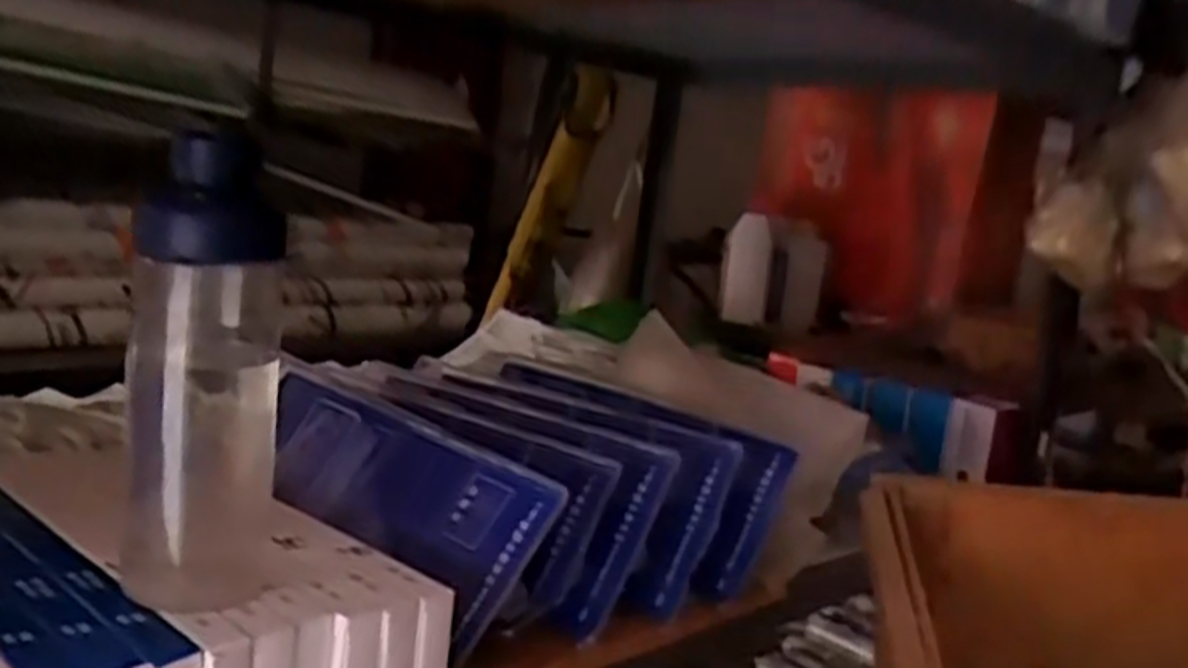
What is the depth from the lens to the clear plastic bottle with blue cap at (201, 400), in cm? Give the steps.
Opposite edges: (213, 132), (192, 611)
True span across the view: about 23.1 cm
Span in pixels = sqrt((213 - 192)^2 + (611 - 132)^2) = 479 px
Focal length: about 1040 px
Depth = focal length * true span / span in pixels = 1040 * 23.1 / 479 = 50.2 cm
